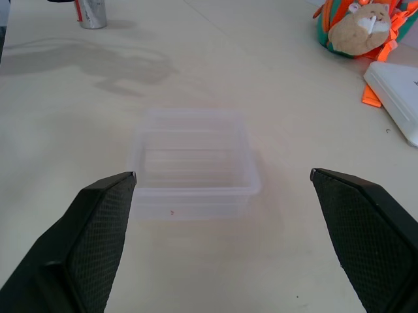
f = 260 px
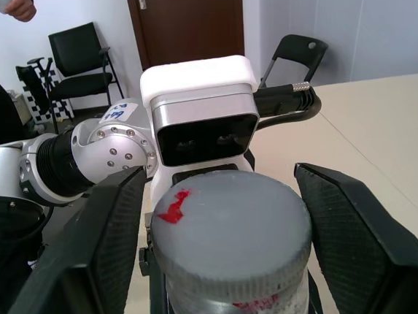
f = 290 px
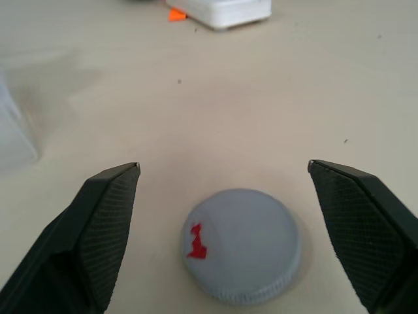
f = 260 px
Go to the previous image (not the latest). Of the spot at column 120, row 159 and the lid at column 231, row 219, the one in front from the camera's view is the lid at column 231, row 219.
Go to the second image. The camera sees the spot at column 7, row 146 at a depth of 25.9 cm.
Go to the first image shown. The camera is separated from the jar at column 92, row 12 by 46.2 cm.
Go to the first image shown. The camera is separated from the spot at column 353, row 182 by 7.7 cm.
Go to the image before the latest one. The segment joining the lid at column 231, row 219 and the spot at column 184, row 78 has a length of 5.3 cm.
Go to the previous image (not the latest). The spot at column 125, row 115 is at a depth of 21.8 cm.
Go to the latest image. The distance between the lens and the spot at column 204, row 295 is 10.6 cm.
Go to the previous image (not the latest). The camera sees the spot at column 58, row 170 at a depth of 23.1 cm.
